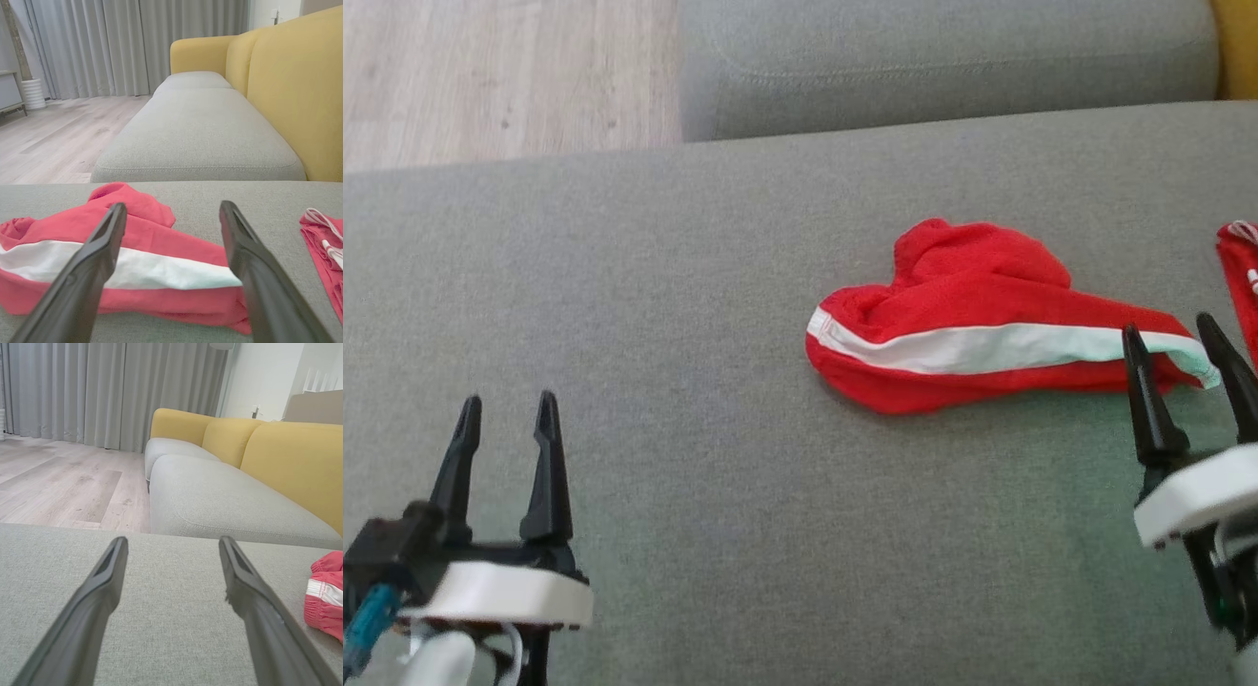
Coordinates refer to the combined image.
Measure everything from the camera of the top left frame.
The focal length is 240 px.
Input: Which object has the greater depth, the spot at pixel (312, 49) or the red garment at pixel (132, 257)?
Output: The spot at pixel (312, 49).
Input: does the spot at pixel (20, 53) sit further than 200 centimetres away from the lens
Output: Yes.
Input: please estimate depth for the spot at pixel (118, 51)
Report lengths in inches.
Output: About 135.6 inches.
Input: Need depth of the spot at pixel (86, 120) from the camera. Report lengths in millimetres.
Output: About 2460 millimetres.
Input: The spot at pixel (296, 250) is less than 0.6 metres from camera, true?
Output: Yes.
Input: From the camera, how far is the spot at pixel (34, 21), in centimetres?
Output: About 335.1 centimetres.
